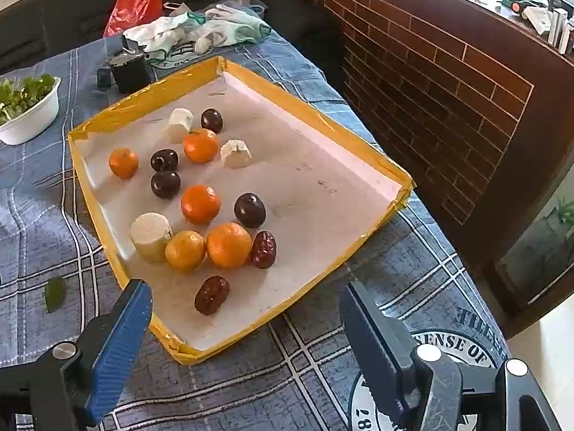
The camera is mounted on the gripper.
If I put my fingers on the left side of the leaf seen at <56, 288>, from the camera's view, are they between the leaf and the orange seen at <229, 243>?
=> no
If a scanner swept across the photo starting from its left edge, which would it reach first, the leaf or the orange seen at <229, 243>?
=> the leaf
